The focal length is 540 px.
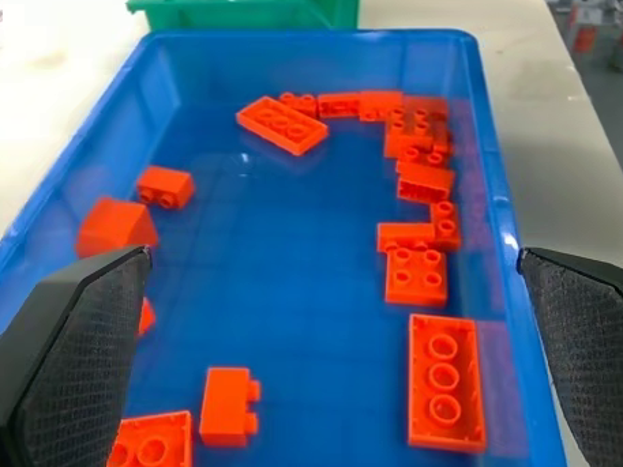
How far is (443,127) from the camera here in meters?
0.35

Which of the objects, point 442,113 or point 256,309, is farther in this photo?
point 442,113

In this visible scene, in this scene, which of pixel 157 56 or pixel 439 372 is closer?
pixel 439 372

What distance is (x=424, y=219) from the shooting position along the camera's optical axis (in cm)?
30.5

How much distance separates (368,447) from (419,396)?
1.16 inches

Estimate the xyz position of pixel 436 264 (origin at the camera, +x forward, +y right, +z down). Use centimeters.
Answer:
(27.0, 6.2, 1.6)

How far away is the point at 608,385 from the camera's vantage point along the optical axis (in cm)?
7.7

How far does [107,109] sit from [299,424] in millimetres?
207

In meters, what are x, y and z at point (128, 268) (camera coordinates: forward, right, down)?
(0.091, -0.031, 0.006)

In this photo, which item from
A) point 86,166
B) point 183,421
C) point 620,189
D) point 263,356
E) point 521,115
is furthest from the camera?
point 521,115

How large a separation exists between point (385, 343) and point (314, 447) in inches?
2.31

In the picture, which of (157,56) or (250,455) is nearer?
(250,455)

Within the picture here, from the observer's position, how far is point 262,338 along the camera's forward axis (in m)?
0.26

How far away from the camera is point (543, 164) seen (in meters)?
0.35

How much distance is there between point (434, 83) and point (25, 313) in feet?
1.14

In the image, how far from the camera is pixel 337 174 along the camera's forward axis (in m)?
0.34

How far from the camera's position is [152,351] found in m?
0.25

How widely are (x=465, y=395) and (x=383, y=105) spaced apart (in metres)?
0.21

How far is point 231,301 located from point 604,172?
0.818ft

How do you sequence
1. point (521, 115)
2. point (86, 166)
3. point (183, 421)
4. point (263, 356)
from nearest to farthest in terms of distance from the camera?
point (183, 421) < point (263, 356) < point (86, 166) < point (521, 115)

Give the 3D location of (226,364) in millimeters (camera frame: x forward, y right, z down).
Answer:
(249, -39, 61)

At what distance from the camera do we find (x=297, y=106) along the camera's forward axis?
37.0 cm

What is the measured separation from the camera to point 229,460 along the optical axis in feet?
0.72
